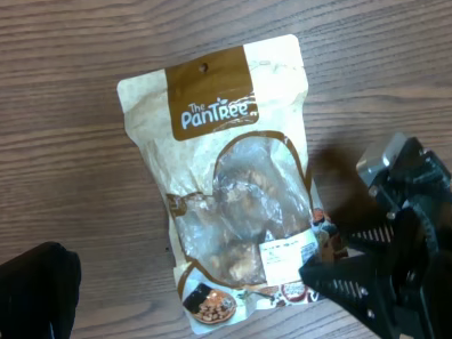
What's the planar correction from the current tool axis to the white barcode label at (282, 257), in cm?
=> Go 2.6 cm to the right and 15.0 cm down.
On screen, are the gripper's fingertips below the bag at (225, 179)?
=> Yes.
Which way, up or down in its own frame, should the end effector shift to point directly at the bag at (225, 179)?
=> In the tool frame, the vertical direction toward the bag at (225, 179) is down.
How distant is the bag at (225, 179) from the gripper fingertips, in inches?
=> 8.1 in away.
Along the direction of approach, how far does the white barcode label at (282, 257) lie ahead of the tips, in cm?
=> 15.5 cm.
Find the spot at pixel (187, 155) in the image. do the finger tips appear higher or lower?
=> In the image, the finger tips appear lower than the spot at pixel (187, 155).
